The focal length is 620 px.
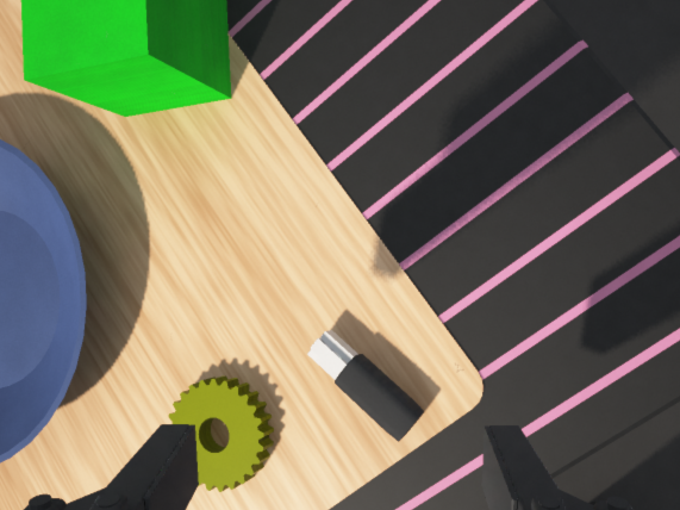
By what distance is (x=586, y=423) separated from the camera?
0.21 m

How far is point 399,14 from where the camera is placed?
239 mm

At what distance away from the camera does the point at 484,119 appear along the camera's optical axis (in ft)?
0.74

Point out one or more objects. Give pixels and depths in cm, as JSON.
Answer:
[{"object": "cube", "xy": [128, 38], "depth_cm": 21.6}, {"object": "plug", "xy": [366, 385], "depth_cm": 22.5}, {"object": "gear", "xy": [239, 425], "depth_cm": 24.6}]

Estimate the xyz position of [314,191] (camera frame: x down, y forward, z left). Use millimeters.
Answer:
(-26, 248, 10)

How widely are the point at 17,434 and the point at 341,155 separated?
18.2 centimetres

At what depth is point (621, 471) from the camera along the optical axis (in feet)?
3.03

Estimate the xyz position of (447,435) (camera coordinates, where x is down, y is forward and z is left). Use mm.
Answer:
(67, 226, -40)

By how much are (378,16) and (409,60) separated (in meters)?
0.02

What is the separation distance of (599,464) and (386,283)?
2.810ft

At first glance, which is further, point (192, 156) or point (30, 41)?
point (192, 156)

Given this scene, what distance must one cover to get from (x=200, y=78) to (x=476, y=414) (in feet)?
0.54

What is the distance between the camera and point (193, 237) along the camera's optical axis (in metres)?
0.27

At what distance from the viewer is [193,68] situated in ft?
0.78

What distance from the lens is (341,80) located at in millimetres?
246

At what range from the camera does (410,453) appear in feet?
0.76

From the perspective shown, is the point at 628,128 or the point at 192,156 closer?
the point at 628,128
